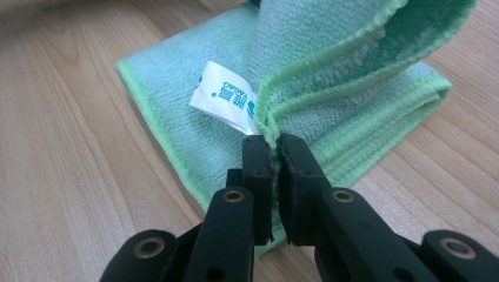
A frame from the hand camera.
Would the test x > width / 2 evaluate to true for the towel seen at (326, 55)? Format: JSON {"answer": "yes"}
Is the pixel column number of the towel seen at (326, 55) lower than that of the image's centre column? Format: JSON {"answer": "no"}
